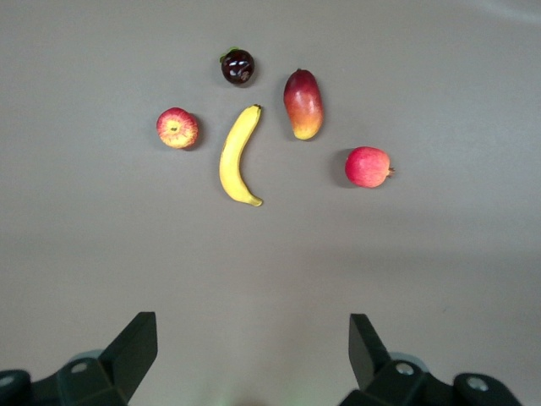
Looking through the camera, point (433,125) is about 0.62 metres away.
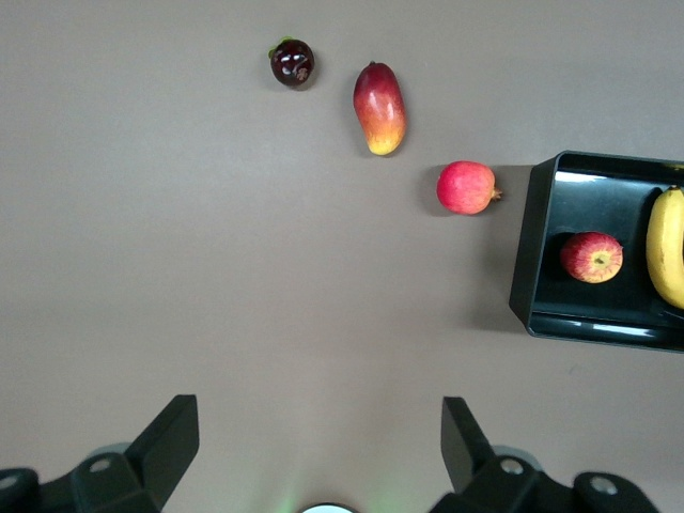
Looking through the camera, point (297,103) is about 0.61 metres away.
